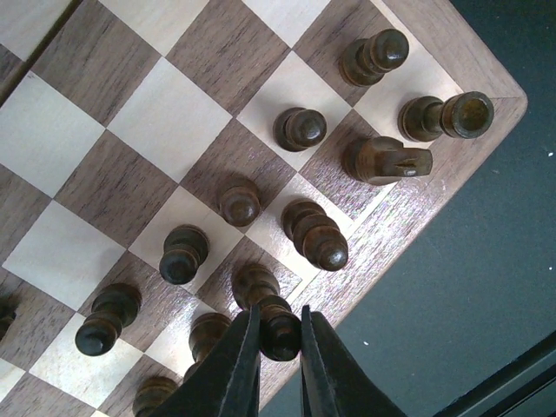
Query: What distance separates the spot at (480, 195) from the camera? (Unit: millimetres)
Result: roughly 165 mm
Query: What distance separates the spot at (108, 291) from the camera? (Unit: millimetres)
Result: roughly 120 mm
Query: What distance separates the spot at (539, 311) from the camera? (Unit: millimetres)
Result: roughly 184 mm
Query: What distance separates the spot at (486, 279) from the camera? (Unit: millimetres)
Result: roughly 175 mm
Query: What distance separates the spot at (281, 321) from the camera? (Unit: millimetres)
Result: roughly 82 mm
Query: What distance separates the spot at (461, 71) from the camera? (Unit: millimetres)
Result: roughly 127 mm
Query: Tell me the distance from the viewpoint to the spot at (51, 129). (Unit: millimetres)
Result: roughly 111 mm
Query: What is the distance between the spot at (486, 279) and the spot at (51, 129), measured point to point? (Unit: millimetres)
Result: roughly 203 mm
